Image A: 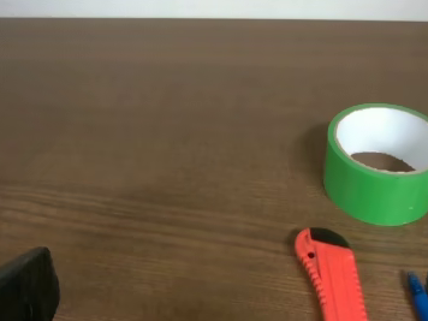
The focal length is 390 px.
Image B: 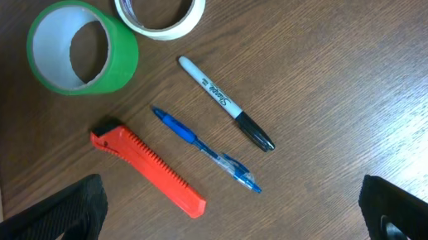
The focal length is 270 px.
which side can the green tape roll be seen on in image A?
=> Right
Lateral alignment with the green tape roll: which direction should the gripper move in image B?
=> Left
